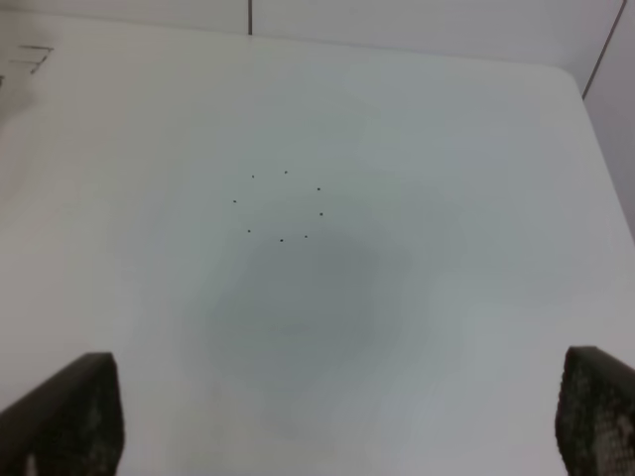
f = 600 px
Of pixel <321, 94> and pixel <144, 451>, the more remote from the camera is pixel <321, 94>.
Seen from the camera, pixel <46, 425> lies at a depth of 8.9 centimeters.
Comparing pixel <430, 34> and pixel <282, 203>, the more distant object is pixel <430, 34>.
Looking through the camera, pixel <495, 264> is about 48.8 centimeters away.
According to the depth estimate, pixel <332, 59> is 67.1 centimeters from the camera.
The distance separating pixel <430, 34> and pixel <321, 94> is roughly 15.1 centimeters.
